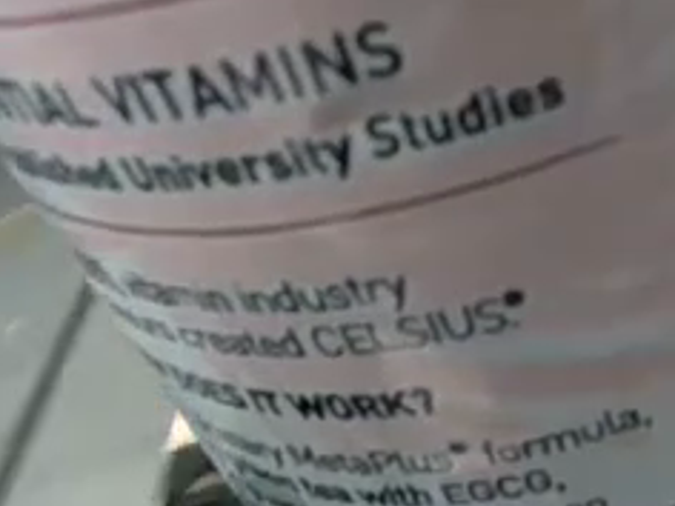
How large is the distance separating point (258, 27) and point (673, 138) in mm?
22

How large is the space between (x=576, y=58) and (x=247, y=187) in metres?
0.018

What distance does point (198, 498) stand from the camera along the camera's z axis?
0.788 metres

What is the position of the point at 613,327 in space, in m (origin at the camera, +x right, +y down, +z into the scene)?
(0.016, 0.004, 0.052)

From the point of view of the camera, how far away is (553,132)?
0.047m

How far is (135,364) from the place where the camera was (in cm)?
271.5

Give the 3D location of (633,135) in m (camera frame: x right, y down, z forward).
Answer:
(0.016, -0.006, 0.047)

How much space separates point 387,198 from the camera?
0.163ft

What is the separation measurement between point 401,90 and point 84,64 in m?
0.016

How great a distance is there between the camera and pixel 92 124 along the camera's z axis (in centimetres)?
5.3

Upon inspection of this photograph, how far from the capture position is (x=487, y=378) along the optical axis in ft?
0.178

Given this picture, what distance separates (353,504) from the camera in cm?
6.3

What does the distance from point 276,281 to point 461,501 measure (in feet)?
0.063

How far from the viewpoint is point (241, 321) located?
0.057m

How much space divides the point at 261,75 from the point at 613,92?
1.7cm

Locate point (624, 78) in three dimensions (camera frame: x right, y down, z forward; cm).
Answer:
(1.5, -0.9, 4.6)

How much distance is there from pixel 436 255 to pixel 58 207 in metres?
0.024

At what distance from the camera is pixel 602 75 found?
46 millimetres
